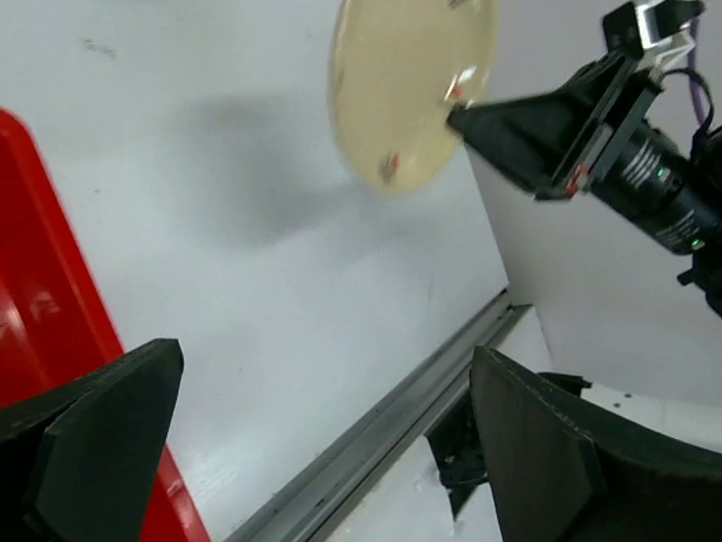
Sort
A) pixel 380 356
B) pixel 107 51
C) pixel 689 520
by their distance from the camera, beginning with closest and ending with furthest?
pixel 689 520 < pixel 107 51 < pixel 380 356

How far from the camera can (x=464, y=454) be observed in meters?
0.645

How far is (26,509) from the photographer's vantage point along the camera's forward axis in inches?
3.02

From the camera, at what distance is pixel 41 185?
28.2cm

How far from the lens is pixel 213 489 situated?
15.91 inches

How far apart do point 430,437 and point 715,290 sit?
1.115 ft

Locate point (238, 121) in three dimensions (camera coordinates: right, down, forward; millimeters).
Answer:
(-114, -139, 504)

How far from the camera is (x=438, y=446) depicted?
628 millimetres

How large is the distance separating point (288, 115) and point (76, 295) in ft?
1.094

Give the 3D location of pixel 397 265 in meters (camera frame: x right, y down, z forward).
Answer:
(0.044, -0.006, 0.655)

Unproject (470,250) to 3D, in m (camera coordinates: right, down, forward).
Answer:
(0.160, -0.030, 0.804)

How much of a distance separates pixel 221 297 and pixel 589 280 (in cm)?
62.4

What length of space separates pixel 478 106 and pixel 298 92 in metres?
0.272

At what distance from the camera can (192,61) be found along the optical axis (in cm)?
47.8

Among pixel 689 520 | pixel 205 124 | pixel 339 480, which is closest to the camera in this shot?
pixel 689 520

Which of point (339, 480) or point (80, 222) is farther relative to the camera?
point (339, 480)

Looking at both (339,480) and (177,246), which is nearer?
(177,246)

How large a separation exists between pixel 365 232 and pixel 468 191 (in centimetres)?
28.5

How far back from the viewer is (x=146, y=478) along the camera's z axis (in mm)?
123

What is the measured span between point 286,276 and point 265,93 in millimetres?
185

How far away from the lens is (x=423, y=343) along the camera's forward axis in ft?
2.177

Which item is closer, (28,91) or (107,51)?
(28,91)

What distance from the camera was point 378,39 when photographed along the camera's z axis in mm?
297
